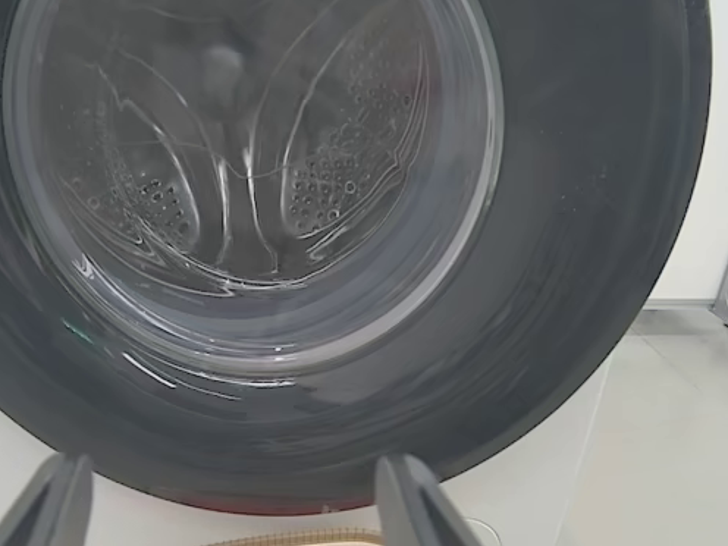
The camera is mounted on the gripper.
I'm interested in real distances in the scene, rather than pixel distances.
Query: I'm wondering how far the spot at pixel (306, 389) is from the spot at pixel (18, 281).
Result: Roughly 8.1 inches in a straight line.
Query: Does the spot at pixel (452, 104) lie beyond 9.8 inches of the camera? (yes/no)
Result: yes
Query: the depth at the spot at pixel (43, 354)?
Result: Its depth is about 17.8 inches.
Query: does the spot at pixel (18, 281) sit closer to the lens than the spot at pixel (546, 432) does
(yes/no)
Result: yes
Query: How far into the scene is the spot at pixel (5, 310), counting from the camera?
Result: 17.4 inches, roughly.
